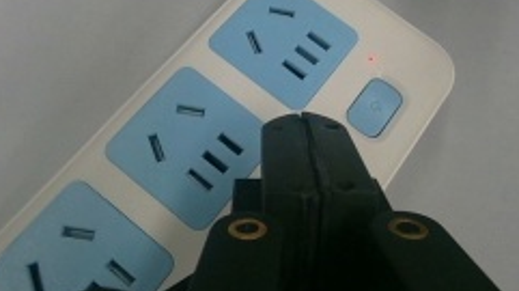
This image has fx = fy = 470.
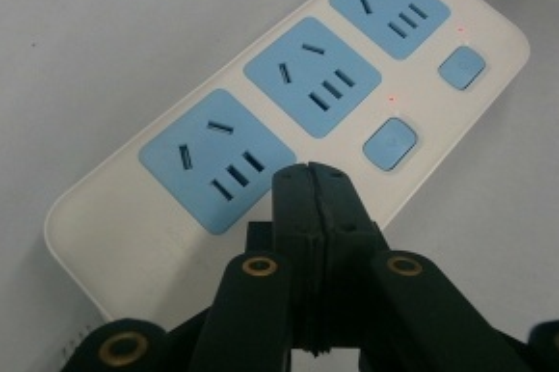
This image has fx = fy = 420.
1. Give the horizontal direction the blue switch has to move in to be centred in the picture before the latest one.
Left
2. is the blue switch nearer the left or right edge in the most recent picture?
Right
